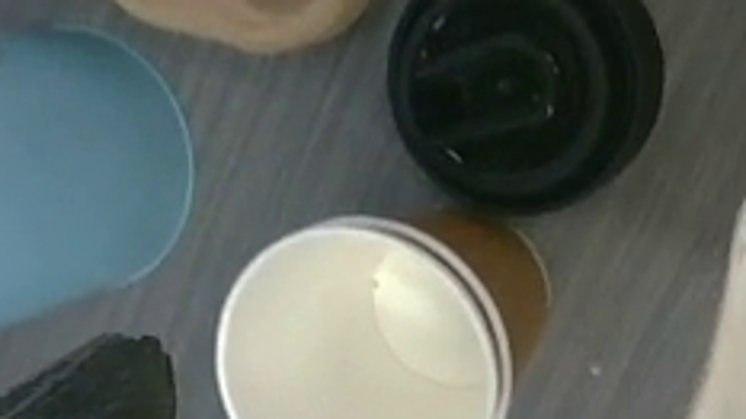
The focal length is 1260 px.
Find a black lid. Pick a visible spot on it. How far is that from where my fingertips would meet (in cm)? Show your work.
Where the fingertips would meet: at (512, 365), depth: about 14.9 cm
Black lid: at (526, 68), depth: about 40.1 cm
Ahead = object depth - fingertip depth = 40.1 - 14.9 = 25.2 cm
Right of the fingertips: about -0.1 cm
Down from the fingertips: about -6.4 cm
Distance = sqrt(ahead^2 + right^2 + down^2) = sqrt(25.2^2 + (-0.1)^2 + (-6.4)^2) = 26.0 cm
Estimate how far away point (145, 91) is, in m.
0.473
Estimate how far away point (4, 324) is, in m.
0.425
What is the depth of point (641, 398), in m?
0.453
